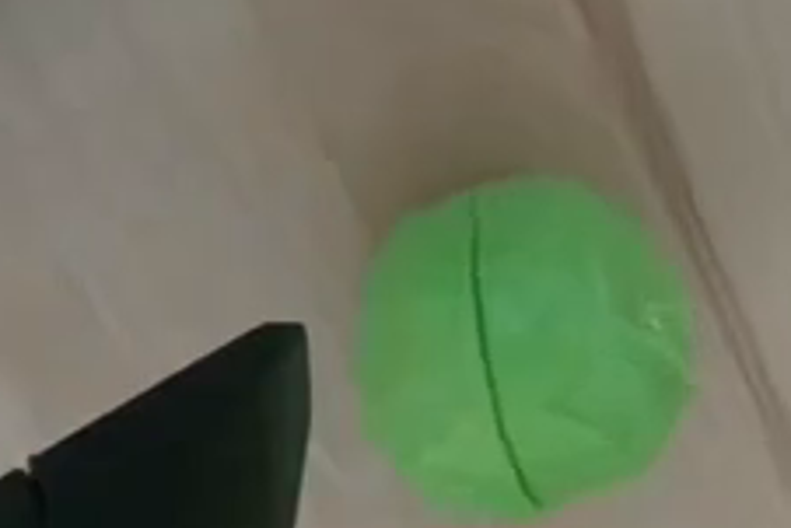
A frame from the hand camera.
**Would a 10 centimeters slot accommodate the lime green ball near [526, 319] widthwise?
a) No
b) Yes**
b

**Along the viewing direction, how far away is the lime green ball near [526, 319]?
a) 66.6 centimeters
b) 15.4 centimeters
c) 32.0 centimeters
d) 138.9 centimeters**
b

